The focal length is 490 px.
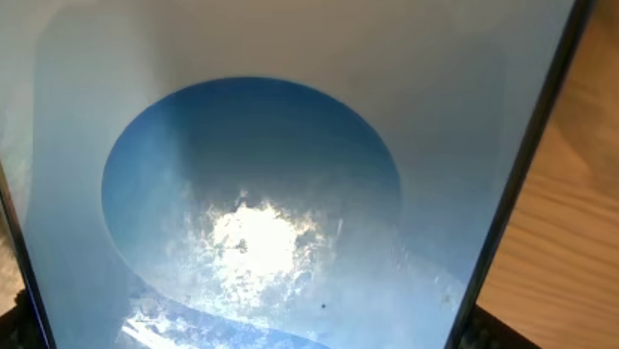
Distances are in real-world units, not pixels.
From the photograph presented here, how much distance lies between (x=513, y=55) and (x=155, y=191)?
56 millimetres

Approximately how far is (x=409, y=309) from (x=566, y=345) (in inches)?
4.51

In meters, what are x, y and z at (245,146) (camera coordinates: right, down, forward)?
(-0.010, -0.004, 0.072)

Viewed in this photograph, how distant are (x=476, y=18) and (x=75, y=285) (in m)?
0.075

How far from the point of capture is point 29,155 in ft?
0.223

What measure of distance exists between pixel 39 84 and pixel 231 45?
28 millimetres

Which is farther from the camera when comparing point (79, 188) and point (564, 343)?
point (564, 343)

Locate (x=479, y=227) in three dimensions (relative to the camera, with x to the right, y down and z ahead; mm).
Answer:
(27, 9, 83)

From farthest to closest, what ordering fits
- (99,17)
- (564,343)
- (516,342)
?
1. (564,343)
2. (516,342)
3. (99,17)

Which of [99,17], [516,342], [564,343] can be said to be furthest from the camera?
[564,343]

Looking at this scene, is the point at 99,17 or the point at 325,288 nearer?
the point at 99,17

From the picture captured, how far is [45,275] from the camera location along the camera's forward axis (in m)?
0.078

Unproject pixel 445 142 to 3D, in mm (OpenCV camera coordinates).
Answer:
(20, -5, 77)

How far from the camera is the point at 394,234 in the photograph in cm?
8.2

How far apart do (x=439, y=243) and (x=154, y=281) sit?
4.8 cm

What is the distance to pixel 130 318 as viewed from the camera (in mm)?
83

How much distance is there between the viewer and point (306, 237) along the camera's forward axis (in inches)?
3.14

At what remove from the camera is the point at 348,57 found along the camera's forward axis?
6.8 cm

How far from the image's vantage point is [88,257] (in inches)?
3.00

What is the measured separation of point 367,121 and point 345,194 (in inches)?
0.48

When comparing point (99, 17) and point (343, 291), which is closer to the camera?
point (99, 17)

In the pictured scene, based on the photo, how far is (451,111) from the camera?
75mm

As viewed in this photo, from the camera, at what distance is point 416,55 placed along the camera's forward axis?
70 millimetres
